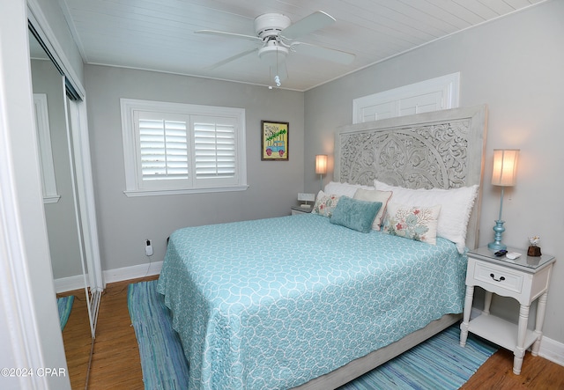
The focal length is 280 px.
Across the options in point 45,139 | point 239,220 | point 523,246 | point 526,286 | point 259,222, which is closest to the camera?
point 45,139

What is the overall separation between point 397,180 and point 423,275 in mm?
1276

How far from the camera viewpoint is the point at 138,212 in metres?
3.49

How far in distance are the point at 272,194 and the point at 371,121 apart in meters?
1.84

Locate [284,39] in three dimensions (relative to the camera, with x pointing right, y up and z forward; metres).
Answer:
(0.02, 1.20, 2.14)

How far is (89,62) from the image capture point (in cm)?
307

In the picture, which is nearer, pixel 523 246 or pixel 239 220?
pixel 523 246

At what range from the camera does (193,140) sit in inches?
146

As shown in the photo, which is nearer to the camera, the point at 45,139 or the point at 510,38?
the point at 45,139

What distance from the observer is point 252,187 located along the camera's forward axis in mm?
4219

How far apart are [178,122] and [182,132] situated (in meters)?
0.13

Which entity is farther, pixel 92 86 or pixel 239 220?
pixel 239 220

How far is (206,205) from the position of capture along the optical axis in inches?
153

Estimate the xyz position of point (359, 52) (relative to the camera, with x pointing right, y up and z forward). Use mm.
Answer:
(820, 1501, 2920)

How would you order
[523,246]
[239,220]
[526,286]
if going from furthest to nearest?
[239,220], [523,246], [526,286]

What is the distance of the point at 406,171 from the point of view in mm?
2928

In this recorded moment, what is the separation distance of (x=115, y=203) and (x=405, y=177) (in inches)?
133

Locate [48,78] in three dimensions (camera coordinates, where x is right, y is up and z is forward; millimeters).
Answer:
(-1339, 666, 1590)

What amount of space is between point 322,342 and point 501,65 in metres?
2.52

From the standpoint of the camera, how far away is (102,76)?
316 cm

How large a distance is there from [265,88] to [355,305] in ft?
11.3

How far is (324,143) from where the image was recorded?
4.17 meters

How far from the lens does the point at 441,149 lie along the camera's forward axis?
8.59ft
